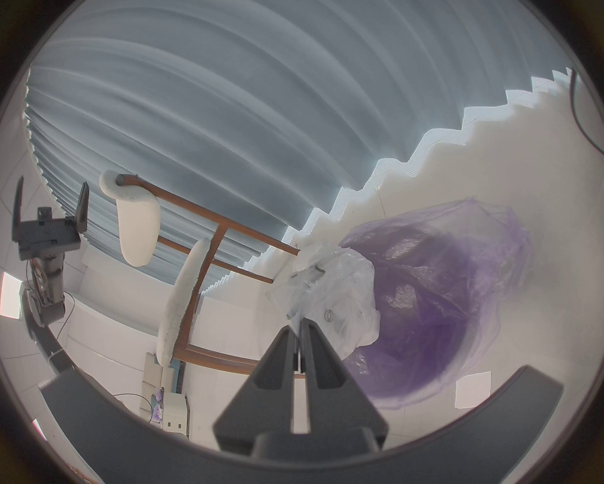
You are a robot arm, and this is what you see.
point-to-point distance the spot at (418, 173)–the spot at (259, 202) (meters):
0.636
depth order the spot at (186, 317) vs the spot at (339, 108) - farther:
spot at (339, 108)
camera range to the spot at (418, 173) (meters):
0.418
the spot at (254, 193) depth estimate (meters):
0.696
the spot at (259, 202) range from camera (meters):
0.727
